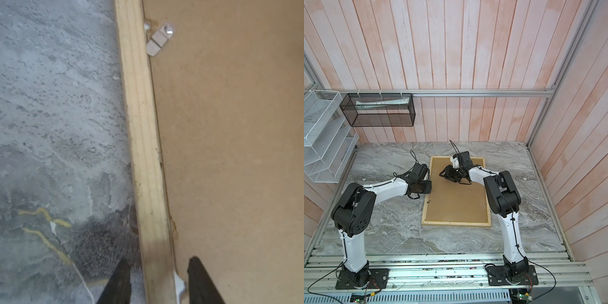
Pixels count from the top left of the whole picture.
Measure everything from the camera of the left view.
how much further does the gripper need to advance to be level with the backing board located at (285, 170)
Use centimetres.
5.1
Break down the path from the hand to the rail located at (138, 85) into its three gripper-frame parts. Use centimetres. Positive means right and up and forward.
[-0.9, 6.8, 5.1]
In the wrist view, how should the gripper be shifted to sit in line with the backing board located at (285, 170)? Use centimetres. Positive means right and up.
[8.3, 1.9]
